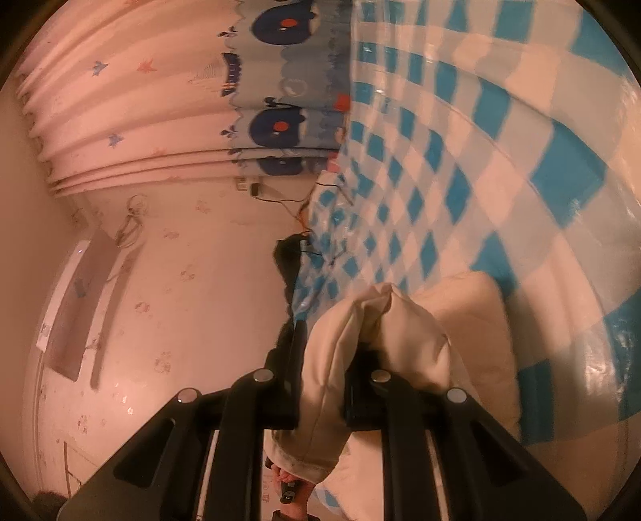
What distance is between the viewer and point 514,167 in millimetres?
138

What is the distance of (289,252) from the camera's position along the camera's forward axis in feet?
3.06

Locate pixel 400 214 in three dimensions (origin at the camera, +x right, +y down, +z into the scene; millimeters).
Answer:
(154, -104, 458)

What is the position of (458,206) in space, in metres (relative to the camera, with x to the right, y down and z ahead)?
(0.154, -0.068, 0.240)

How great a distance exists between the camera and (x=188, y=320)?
110.7cm

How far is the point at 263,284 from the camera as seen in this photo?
1.25 m

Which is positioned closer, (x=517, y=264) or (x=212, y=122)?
(x=517, y=264)

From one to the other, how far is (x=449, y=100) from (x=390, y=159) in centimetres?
25.4

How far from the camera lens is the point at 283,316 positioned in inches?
45.27

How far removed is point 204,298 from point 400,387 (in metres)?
1.29

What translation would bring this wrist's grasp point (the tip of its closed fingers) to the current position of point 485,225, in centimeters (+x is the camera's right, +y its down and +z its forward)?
(15.0, -7.6, 5.9)

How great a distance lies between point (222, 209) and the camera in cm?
136.5

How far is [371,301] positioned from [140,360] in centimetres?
134.4

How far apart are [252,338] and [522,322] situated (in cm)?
110.0

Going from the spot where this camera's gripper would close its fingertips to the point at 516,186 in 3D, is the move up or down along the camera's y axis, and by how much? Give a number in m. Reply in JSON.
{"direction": "up", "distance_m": 0.099}

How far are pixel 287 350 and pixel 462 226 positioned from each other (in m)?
0.23

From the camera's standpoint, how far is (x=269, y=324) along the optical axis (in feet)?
3.70

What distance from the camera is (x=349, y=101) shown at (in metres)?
0.76

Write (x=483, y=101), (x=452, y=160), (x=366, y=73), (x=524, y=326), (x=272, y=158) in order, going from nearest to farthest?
(x=524, y=326)
(x=483, y=101)
(x=452, y=160)
(x=366, y=73)
(x=272, y=158)

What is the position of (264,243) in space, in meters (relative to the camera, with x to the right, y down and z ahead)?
(-0.326, -0.140, 1.396)

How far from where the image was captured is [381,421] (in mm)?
62

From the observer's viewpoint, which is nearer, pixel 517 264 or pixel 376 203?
pixel 517 264

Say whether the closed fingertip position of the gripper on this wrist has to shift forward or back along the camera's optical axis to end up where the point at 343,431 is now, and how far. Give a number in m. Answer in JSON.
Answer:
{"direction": "back", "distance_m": 0.057}

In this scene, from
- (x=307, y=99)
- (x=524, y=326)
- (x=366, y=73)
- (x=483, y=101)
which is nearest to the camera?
(x=524, y=326)

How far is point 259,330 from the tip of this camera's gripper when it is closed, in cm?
105.7

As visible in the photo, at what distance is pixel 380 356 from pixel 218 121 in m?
1.08

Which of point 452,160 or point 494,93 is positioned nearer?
point 494,93
